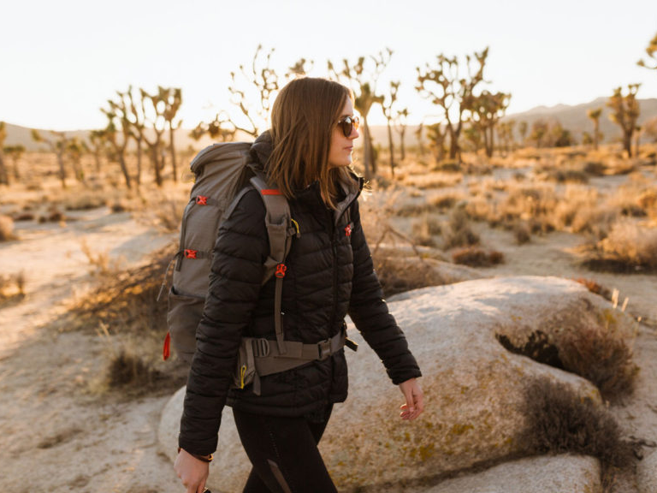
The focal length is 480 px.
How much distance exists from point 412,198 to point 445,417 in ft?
45.1

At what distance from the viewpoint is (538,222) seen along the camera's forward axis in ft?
35.3

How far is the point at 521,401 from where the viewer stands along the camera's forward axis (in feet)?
9.54

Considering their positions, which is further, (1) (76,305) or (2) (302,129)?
(1) (76,305)

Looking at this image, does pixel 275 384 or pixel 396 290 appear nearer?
pixel 275 384

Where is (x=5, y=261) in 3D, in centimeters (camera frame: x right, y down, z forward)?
(-697, 32, 1028)

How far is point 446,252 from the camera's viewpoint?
30.4 feet

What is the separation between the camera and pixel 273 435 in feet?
4.98

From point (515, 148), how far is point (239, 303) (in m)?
51.4

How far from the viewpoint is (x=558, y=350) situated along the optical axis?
3620mm

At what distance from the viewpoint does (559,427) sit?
278 centimetres

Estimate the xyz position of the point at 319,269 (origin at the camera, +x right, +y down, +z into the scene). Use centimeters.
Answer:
(-3, 7, 157)

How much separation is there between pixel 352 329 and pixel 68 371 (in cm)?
325

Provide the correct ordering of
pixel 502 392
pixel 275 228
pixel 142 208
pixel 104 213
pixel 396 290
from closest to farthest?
1. pixel 275 228
2. pixel 502 392
3. pixel 396 290
4. pixel 142 208
5. pixel 104 213

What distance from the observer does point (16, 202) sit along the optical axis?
76.7 feet

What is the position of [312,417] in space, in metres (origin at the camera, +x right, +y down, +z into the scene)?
(-0.05, 0.58, 1.62)

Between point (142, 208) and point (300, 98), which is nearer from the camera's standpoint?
point (300, 98)

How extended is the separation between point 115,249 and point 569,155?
98.9 feet

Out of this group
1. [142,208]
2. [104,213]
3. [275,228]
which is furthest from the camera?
[104,213]

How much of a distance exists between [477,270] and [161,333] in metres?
4.48

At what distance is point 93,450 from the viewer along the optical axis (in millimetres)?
3527

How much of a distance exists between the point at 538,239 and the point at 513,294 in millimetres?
6669

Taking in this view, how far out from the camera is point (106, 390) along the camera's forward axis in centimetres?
446
